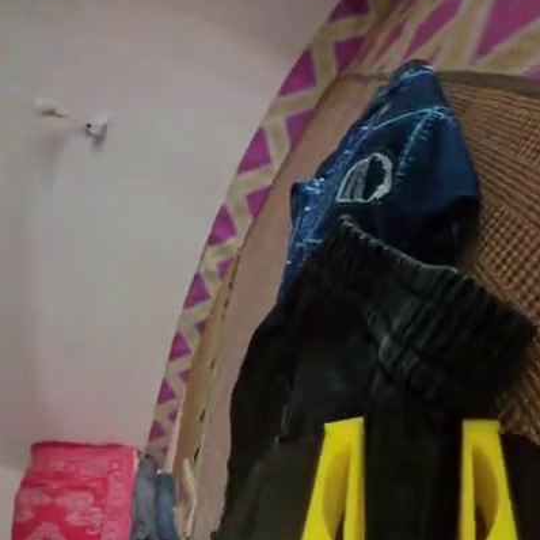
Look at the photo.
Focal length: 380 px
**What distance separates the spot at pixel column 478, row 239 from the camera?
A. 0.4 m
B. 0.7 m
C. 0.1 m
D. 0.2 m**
D. 0.2 m

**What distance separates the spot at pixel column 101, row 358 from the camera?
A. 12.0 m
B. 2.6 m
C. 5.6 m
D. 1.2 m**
B. 2.6 m

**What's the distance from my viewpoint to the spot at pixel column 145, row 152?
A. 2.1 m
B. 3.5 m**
A. 2.1 m

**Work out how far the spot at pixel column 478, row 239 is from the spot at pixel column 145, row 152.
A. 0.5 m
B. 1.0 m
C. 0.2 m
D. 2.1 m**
D. 2.1 m

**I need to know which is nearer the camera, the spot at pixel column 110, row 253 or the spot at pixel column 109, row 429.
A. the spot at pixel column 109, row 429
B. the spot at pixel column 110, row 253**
B. the spot at pixel column 110, row 253

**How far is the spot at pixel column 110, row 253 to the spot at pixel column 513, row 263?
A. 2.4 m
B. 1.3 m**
A. 2.4 m

